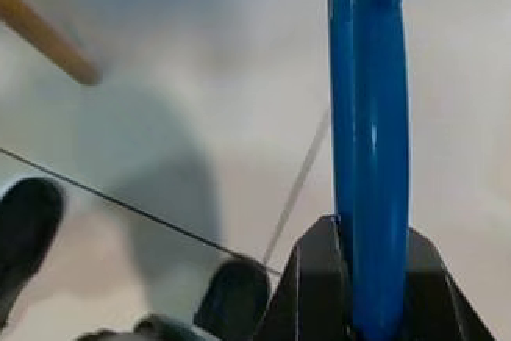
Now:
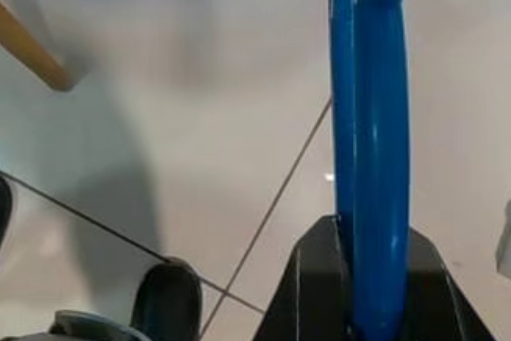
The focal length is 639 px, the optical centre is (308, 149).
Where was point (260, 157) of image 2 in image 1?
[286, 130]
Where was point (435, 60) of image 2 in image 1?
[451, 16]
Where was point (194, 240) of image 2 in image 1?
[231, 217]
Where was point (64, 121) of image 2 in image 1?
[97, 114]
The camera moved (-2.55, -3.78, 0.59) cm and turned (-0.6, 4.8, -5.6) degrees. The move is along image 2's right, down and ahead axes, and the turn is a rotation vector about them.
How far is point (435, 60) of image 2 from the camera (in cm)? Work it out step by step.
In image 1: (451, 16)
Lens distortion: small
With the camera's turn undone = (451, 16) rotated by (0.6, -4.8, 5.6) degrees = (408, 23)
Parallax in y = 23 - 60 = -37 px
Pixels from centre = 23 - 149 = -126 px
Depth = (focal length · move down - pixels from centre · move ahead) / parallax = (639 · (-3.78) - (-126) · 0.59) / (-37) = (-2415.42 - (-74.34)) / (-37) = -2341.08 / (-37) = 63.3 cm
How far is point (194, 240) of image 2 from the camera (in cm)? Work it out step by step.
In image 1: (231, 217)
Lens distortion: small
With the camera's turn undone = (231, 217) rotated by (0.6, -4.8, 5.6) degrees = (170, 201)
Parallax in y = 201 - 240 = -39 px
Pixels from centre = 201 - 149 = 52 px
Depth = (focal length · move down - pixels from centre · move ahead) / parallax = (639 · (-3.78) - 52 · 0.59) / (-39) = (-2415.42 - 30.68) / (-39) = -2446.1 / (-39) = 62.7 cm
